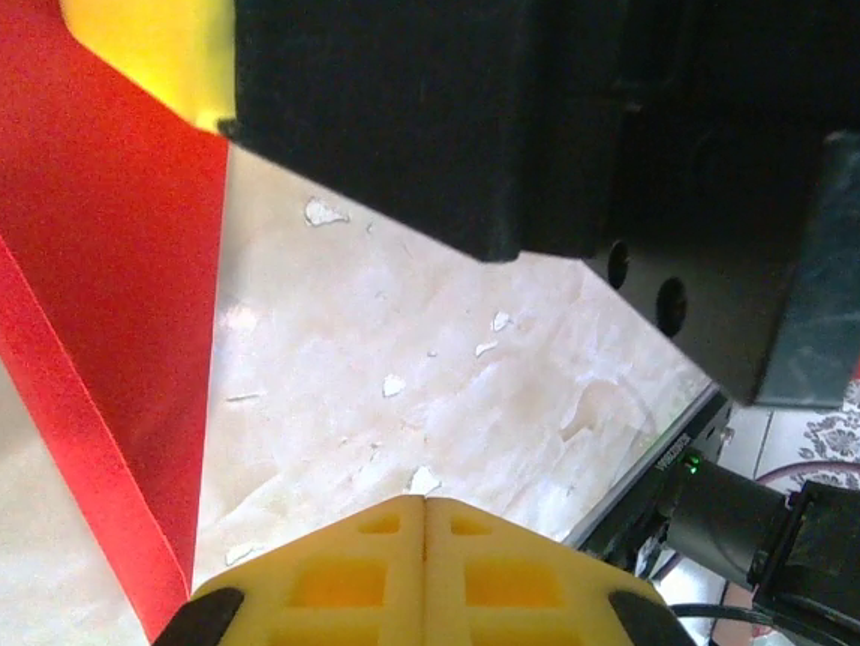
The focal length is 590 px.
How distant is the red paper at (86, 210) from the gripper fingertips (centimeters)?
Around 7.3 centimetres.

Is the tiny white scrap at (318, 213) on the gripper's right or left side?
Left.

Along the approach axis only, how far from the fingertips to the tiny white scrap at (318, 213) (centimeters)?
Around 5.2 centimetres.

